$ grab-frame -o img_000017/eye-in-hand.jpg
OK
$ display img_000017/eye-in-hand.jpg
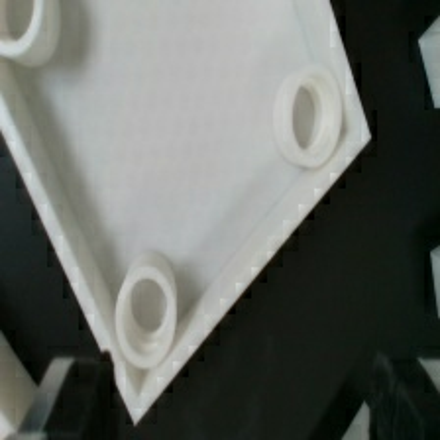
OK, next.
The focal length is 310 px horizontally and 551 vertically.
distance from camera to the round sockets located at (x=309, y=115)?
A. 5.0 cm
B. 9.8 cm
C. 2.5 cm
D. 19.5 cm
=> D
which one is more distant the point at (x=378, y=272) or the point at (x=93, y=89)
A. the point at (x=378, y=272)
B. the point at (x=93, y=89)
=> A
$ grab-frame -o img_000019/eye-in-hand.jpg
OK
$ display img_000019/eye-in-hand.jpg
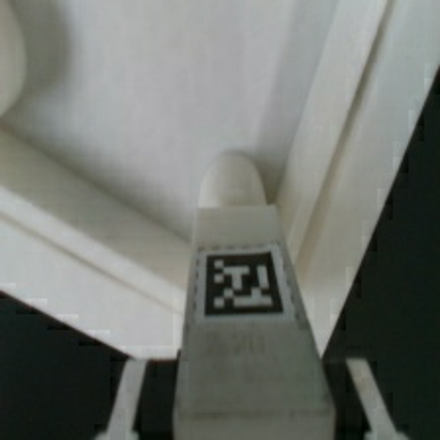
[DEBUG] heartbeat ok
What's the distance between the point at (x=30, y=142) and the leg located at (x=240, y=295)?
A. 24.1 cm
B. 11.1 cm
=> B
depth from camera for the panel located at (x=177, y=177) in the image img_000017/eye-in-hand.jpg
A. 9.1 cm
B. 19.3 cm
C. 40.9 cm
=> B
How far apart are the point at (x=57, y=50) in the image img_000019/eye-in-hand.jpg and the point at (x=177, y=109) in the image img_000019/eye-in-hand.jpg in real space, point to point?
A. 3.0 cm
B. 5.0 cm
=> B
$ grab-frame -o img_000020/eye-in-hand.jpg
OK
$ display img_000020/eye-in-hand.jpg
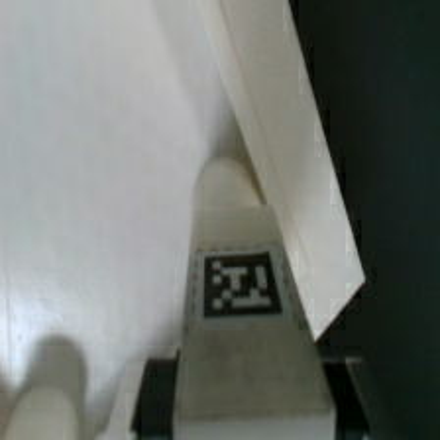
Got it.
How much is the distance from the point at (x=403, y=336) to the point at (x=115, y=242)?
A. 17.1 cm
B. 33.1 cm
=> A
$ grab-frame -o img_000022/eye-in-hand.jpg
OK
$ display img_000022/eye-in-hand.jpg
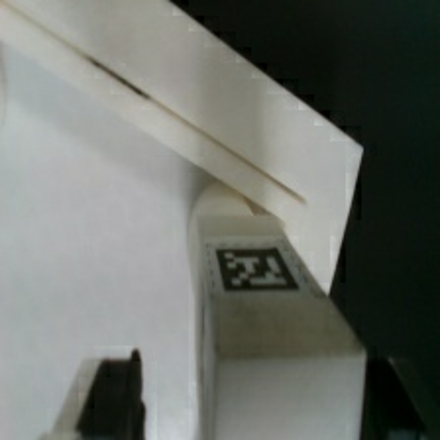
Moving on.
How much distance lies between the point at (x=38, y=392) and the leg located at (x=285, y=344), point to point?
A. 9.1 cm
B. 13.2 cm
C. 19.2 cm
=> B
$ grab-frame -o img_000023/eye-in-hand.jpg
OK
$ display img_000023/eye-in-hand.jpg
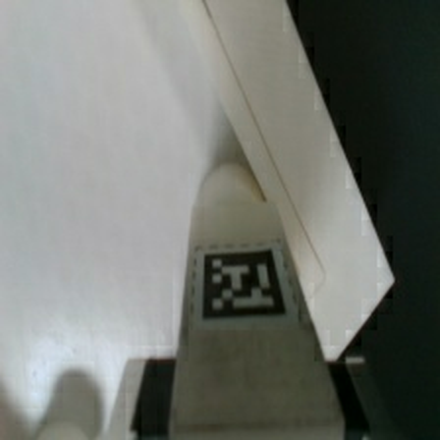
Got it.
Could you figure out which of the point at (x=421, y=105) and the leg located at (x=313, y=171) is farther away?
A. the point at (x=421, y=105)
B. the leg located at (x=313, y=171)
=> A
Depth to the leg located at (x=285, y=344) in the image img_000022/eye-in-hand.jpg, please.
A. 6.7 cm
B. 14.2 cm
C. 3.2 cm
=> A
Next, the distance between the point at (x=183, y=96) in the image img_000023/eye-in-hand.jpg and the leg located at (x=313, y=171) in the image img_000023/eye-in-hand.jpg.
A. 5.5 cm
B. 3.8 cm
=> A
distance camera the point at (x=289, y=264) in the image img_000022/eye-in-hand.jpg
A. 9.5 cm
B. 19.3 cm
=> A
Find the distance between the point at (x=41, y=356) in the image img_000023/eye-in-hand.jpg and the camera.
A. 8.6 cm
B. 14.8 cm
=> B
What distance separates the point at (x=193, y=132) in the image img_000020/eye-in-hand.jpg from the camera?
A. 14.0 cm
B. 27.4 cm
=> A
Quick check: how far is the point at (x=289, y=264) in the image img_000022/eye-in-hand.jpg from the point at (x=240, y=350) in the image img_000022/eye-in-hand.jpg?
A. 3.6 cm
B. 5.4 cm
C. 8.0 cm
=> A
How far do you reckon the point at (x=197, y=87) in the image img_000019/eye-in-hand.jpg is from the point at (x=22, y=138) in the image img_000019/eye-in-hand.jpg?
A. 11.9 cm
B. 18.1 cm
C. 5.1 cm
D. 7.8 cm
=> D
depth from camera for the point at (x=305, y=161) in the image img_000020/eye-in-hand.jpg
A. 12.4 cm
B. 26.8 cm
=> A
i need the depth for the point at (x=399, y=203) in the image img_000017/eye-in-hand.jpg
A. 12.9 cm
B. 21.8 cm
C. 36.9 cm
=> B
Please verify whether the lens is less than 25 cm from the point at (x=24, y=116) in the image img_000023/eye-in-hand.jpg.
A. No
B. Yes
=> B
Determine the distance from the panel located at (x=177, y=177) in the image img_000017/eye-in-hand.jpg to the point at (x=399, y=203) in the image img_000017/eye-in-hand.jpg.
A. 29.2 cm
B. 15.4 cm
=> B
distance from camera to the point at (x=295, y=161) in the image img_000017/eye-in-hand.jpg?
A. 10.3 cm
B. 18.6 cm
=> B
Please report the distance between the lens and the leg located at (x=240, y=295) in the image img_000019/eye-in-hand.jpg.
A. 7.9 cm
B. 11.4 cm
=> A
